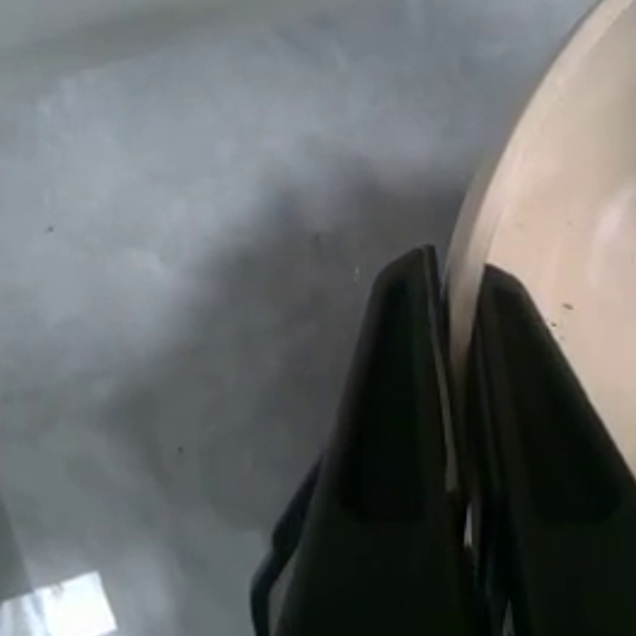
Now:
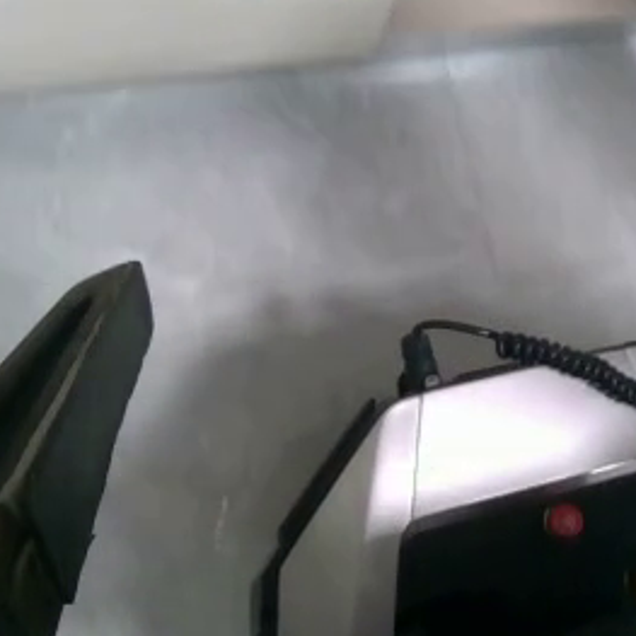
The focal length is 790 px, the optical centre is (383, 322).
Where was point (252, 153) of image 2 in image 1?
[273, 111]
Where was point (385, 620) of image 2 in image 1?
out of view
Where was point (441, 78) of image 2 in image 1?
out of view
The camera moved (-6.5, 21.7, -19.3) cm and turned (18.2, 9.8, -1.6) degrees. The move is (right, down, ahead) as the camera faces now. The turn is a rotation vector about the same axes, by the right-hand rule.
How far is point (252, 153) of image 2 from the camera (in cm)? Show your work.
Match in image 1: (273, 111)
Lens distortion: small
Corrected for the turn = (273, 111) rotated by (-18.2, -9.8, 1.6) degrees = (138, 359)
Disparity in y = 359 - 153 = 206 px
Pixels from centre = 359 - 322 = 37 px
Depth = (focal length · move down - pixels from centre · move ahead) / disparity = (790 · 21.7 - 37 · (-19.3)) / 206 = (17143 - (-714.1)) / 206 = 17857.1 / 206 = 86.7 cm
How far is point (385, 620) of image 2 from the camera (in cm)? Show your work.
Match in image 1: out of view, so can't triangulate
Depth ≈ 56.4 cm
